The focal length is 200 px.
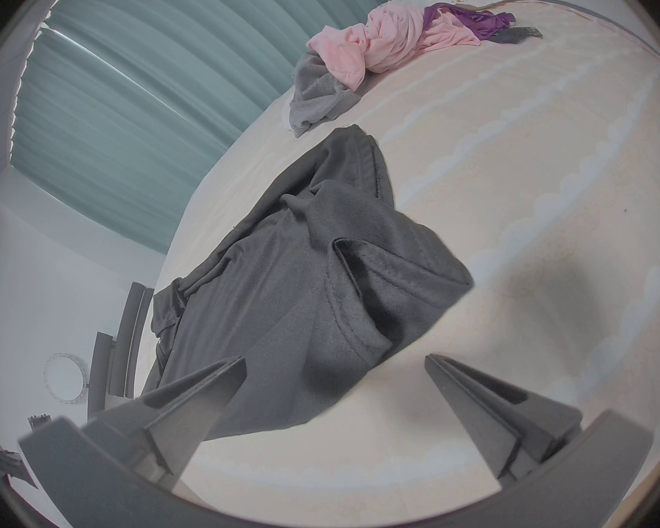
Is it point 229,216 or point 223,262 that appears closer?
point 223,262

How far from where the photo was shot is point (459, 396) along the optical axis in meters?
0.059

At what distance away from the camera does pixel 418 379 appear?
0.088 meters

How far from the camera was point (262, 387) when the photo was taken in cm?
13.7

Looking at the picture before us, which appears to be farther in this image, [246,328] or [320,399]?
[246,328]

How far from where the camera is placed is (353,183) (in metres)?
0.162

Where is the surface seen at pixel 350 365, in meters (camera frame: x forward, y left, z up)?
(0.105, -0.012, -0.057)

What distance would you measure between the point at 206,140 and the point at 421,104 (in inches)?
65.42

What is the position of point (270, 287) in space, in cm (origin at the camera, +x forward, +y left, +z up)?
(18.5, 5.7, -2.3)

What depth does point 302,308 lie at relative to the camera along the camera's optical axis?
0.486 feet

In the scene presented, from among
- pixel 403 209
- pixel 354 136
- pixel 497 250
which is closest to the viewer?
pixel 497 250

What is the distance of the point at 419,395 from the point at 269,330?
0.125 meters

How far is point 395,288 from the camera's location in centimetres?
10.9

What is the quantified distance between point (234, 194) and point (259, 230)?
0.774 ft

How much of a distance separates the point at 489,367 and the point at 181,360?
37.3cm

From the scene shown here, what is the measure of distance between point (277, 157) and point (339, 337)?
34.7cm

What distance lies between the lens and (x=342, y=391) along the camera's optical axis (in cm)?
10.5

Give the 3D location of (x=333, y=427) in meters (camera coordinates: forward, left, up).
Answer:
(0.101, -0.002, -0.100)

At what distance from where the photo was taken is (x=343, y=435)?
9.5 cm

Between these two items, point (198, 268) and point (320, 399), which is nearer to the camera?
point (320, 399)

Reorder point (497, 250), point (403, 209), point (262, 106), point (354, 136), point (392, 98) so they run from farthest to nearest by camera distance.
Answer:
point (262, 106), point (392, 98), point (354, 136), point (403, 209), point (497, 250)

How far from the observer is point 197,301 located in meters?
0.285

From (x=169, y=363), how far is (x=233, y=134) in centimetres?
157.1
